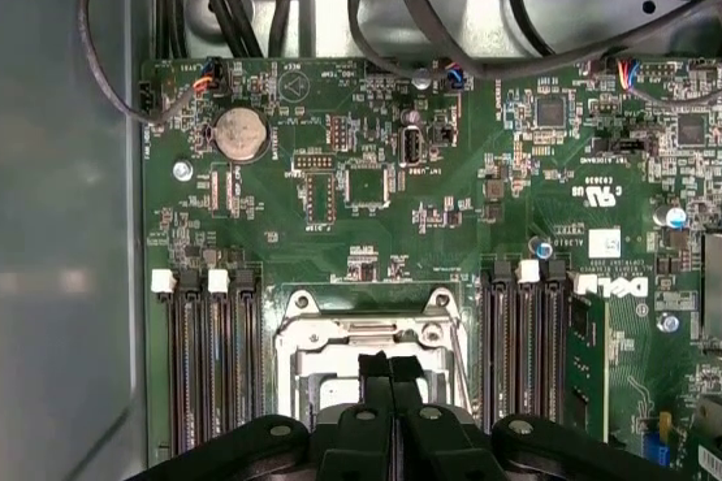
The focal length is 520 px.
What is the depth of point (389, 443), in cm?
10.0
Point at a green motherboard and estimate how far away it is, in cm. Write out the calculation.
Location: (501, 233)
Edge pixels: (145, 259), (707, 264)
Size in the image = √((707 − 145)² + (264 − 259)²) = 562 px
Actual size ≈ 22.7 cm
Depth = focal length × actual size / size in the image = 520 × 22.7 / 562 = 21.0 cm
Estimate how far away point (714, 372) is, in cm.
21.0
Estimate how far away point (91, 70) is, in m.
0.17
